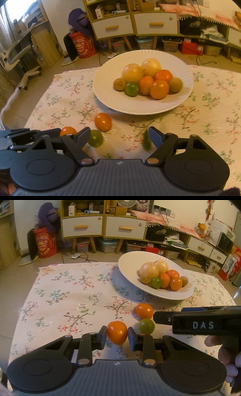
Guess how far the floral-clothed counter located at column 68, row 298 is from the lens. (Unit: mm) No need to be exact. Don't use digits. two hundred twenty-one millimetres
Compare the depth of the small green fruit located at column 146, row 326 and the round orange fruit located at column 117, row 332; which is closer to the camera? the round orange fruit
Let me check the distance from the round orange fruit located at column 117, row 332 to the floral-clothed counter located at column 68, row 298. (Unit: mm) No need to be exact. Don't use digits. one hundred thirty-eight millimetres
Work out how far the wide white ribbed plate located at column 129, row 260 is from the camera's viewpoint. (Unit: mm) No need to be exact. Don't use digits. two hundred ninety-five millimetres
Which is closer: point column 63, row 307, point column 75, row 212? point column 63, row 307
